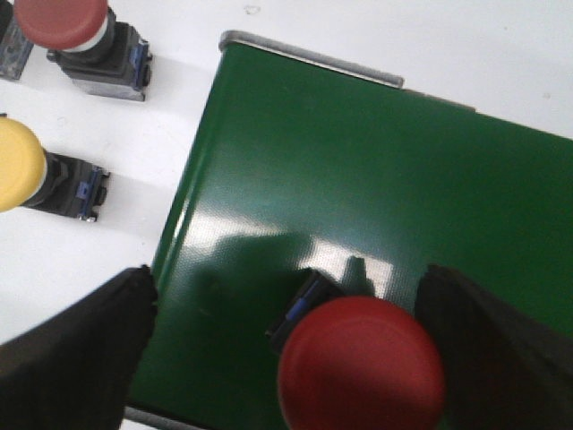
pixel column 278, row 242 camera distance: 18.8 cm
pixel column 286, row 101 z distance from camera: 19.6 cm
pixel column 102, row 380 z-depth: 8.7 cm
